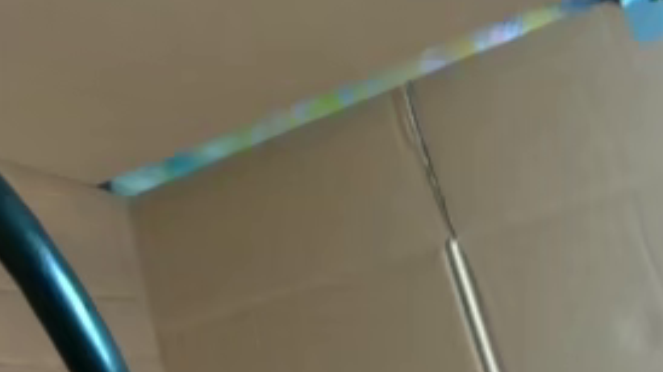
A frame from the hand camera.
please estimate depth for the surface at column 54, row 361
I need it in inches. Approx. 34.8 in.
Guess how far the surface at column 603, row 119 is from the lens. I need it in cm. Approx. 99.3 cm.
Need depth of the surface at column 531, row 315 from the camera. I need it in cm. Approx. 97.1 cm.
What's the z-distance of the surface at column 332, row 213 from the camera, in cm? Approx. 106.9 cm.
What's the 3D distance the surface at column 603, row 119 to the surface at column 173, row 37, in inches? Approx. 20.2 in.
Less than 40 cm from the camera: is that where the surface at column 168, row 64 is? Nope.
